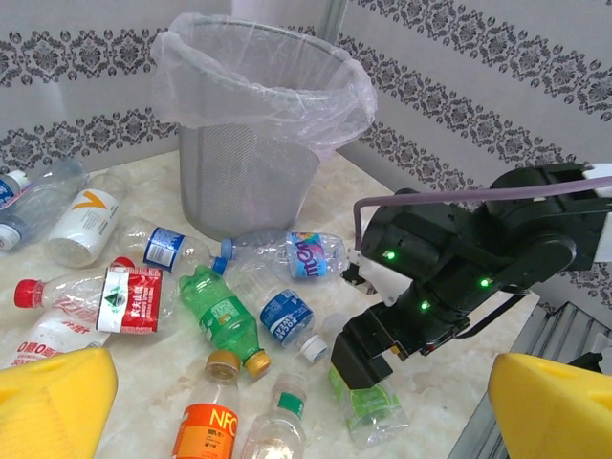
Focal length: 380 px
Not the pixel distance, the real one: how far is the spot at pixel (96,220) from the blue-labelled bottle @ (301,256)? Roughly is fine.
approx 30 cm

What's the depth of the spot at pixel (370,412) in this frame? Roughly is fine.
Somewhere near 42 cm.

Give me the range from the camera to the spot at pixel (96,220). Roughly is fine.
52 cm from the camera.

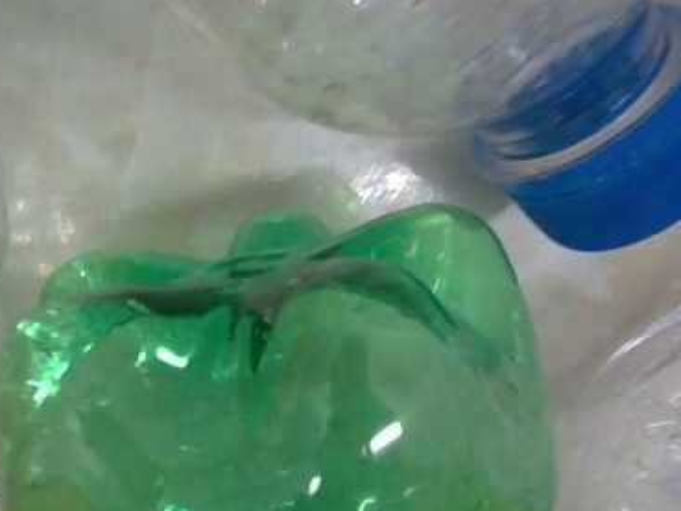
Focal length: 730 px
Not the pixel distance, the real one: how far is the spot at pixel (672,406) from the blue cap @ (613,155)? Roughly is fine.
approx 7 cm

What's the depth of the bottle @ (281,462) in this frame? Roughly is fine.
Somewhere near 7 cm.

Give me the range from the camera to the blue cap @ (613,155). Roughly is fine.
9 cm from the camera.

